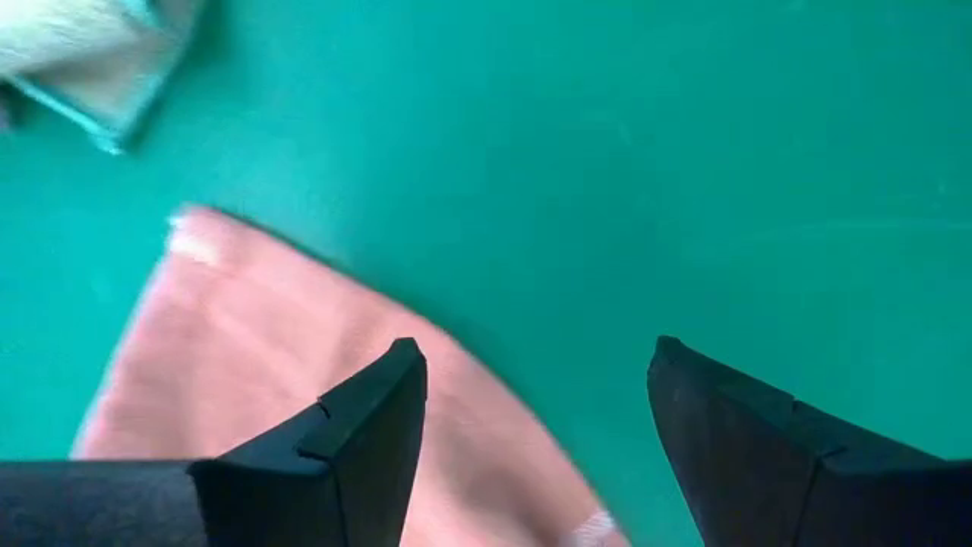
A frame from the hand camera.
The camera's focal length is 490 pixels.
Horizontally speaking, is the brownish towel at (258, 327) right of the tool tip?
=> No.
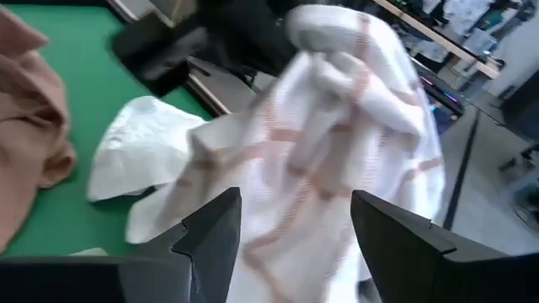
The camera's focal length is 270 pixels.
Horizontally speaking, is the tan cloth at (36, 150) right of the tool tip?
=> No.
